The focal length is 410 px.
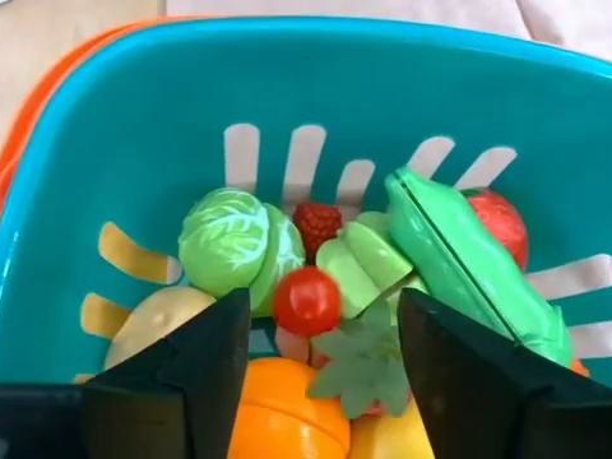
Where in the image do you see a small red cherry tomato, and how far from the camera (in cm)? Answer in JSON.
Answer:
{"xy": [306, 302], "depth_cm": 14.6}

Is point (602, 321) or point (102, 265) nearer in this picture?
point (102, 265)

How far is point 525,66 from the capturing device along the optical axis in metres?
0.14

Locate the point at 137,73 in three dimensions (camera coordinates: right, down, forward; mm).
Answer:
(-51, -47, 121)

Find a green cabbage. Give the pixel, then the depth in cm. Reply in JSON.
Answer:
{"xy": [226, 240], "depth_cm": 15.8}

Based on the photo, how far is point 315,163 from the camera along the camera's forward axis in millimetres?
180

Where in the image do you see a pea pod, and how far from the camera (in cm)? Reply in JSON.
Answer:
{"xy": [471, 270], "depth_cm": 15.2}

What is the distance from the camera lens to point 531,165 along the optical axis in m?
0.17

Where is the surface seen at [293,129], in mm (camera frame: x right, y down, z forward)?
(-5, -39, 160)

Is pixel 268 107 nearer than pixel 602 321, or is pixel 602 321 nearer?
pixel 268 107

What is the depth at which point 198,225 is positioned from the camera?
161 millimetres

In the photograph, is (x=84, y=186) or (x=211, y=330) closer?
(x=211, y=330)

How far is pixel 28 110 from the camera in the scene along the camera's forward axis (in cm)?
11.5

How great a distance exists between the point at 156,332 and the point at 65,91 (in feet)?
0.28

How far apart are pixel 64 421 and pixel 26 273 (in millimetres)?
84

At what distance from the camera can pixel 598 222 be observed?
0.17 metres

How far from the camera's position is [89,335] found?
0.13m

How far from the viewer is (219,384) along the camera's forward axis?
74 millimetres

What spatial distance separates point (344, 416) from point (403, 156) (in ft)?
0.34
